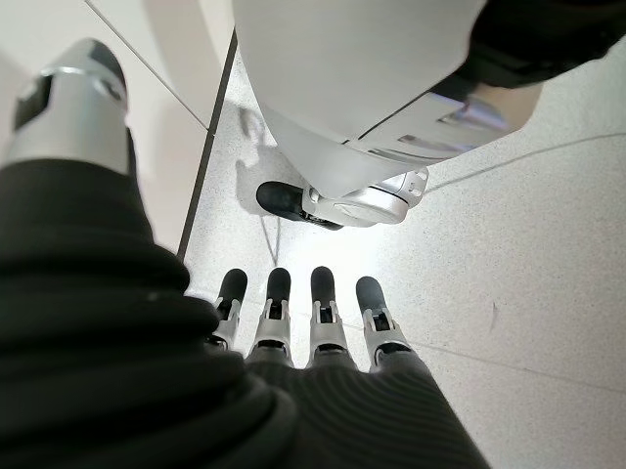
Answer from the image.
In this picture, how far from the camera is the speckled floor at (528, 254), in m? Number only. 0.629
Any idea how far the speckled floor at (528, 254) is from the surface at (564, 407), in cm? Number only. 30.3
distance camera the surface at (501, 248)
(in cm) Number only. 62.5
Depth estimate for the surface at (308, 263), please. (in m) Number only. 0.606
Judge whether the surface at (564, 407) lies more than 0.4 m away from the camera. Yes.
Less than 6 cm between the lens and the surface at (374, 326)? No.
